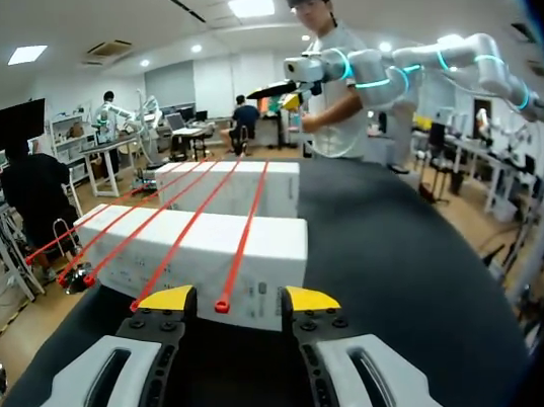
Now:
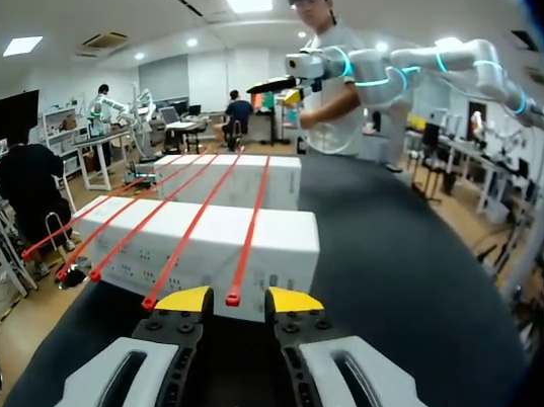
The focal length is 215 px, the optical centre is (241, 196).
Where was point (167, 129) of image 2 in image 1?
[174, 135]
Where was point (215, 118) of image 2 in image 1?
[221, 124]
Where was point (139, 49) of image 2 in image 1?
[144, 56]
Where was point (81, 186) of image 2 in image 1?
[89, 193]
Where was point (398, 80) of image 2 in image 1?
[400, 80]
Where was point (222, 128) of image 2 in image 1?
[229, 133]
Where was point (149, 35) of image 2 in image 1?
[153, 42]
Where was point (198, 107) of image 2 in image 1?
[204, 113]
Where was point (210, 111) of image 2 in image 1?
[216, 117]
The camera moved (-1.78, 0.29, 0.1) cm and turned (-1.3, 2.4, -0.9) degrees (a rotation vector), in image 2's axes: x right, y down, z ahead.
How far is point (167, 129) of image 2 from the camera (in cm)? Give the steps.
Match in image 1: (174, 135)
Lens distortion: too large to triangulate
Depth: about 229.6 cm
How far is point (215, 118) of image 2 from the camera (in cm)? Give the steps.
Match in image 1: (221, 124)
Lens distortion: small
With the camera's turn undone = (221, 124) rotated by (1.3, -2.4, 0.9) degrees = (213, 118)
Shift in x = 213 - 215 = -2 px, too small to triangulate
Depth: about 492.5 cm
